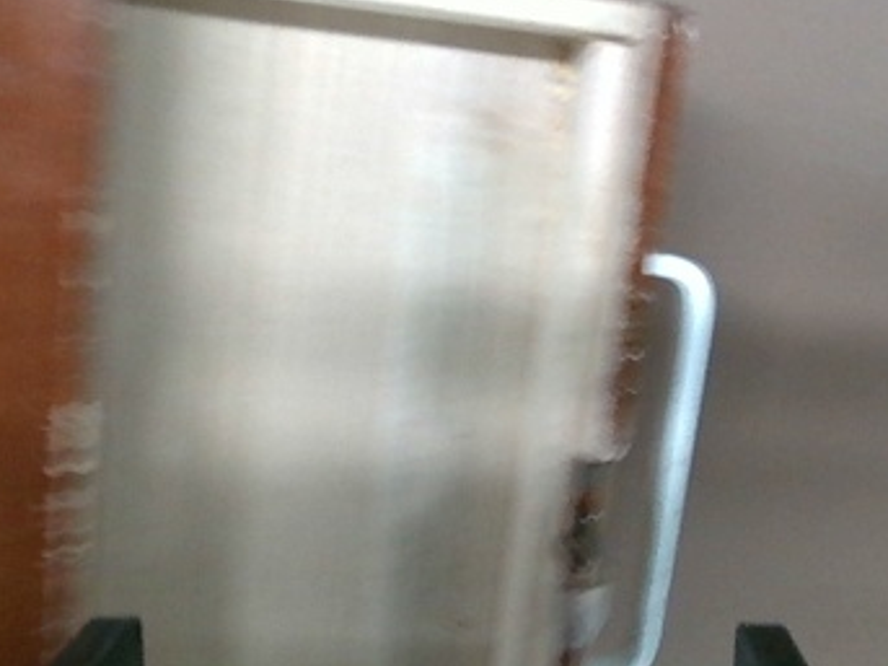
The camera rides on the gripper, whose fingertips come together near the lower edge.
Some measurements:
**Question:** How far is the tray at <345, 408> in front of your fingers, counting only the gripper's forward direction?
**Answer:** Around 211 millimetres forward.

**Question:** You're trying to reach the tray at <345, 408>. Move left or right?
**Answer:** Pretty sure it's left.

